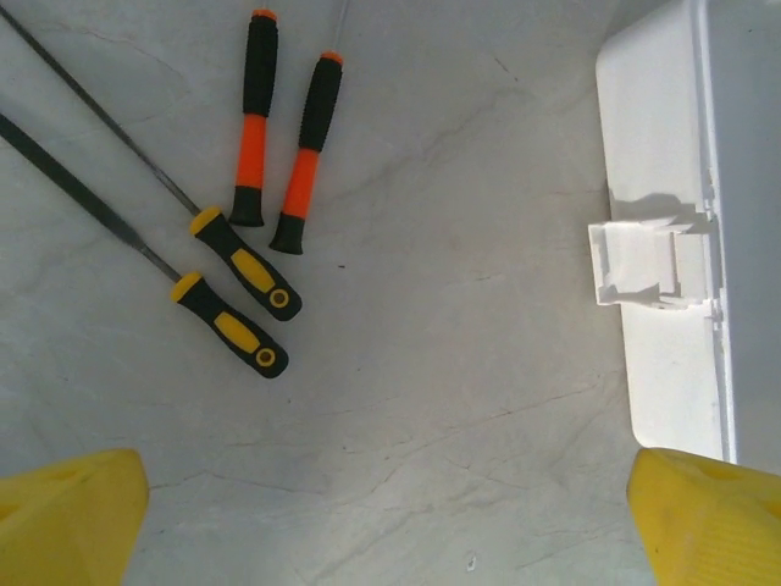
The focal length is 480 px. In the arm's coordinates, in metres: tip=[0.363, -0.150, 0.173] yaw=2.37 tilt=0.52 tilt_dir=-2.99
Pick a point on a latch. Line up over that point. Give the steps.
Latch: at (647, 261)
Going straight down, the gripper lands at: (287, 358)
Error right in the image ≈ 0.182 m
Error up in the image ≈ 0.045 m
Image right, in the arm's axes = (cos(yaw), sin(yaw)) = (cos(2.37), sin(2.37)) = (-0.717, 0.697)
Image up, in the arm's axes = (-sin(yaw), cos(yaw)) = (-0.697, -0.717)
Move = error right × image right + error up × image up = 0.182 × (-0.717, 0.697) + 0.045 × (-0.697, -0.717) = (-0.162, 0.095) m
New position = tip + move = (0.363, -0.150) + (-0.162, 0.095) = (0.201, -0.055) m
Distance to move = √((-0.162)² + 0.095²) = 0.188 m
Already lined up (within 0.02 m)? 0.188 ≥ 0.02, so no
